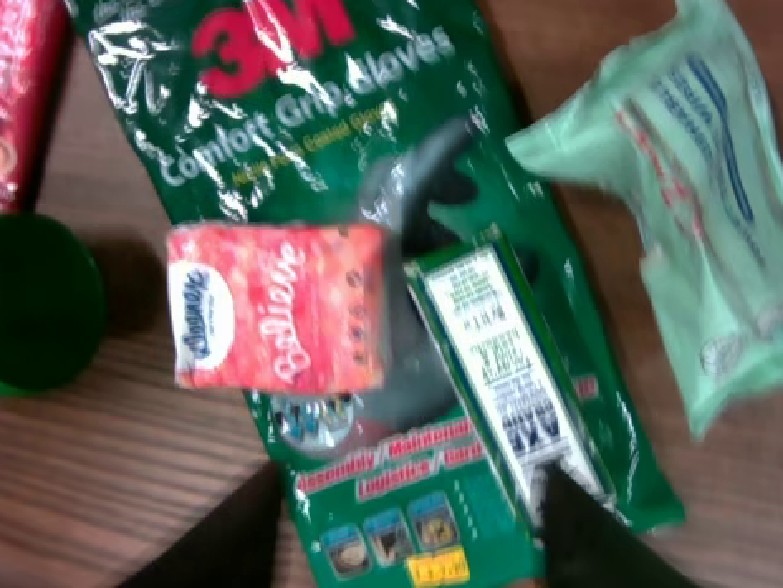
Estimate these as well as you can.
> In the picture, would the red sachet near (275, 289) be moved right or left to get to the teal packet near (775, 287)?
right
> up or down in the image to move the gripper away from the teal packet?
down
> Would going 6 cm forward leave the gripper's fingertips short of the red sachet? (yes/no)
Yes.
